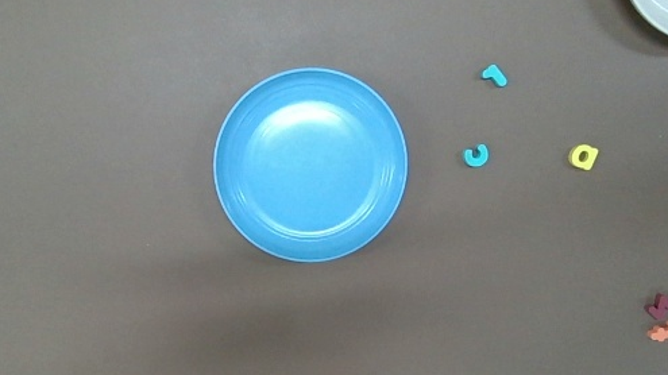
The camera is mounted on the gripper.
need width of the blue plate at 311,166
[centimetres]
about 19.8 cm
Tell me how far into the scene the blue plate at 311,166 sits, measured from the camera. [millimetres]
about 548 mm
